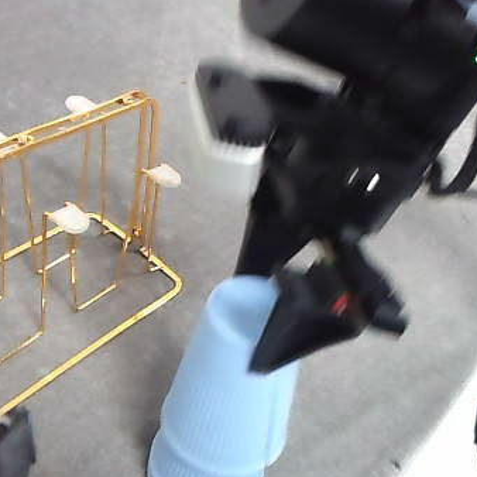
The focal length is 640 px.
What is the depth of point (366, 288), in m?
0.30
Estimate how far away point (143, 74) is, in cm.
84.1
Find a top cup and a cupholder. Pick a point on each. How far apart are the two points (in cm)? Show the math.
Top cup: at (242, 352), depth ≈ 34.5 cm
Cupholder: at (7, 261), depth ≈ 58.5 cm
Offset in the image plane ≈ 22.4 cm
Depth offset = 58.5 − 34.5 = 24.0 cm
Total distance = √(offset in the image plane² + depth offset²) = √(22.4² + 24.0²) = 32.8 cm
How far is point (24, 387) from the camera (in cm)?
50.6
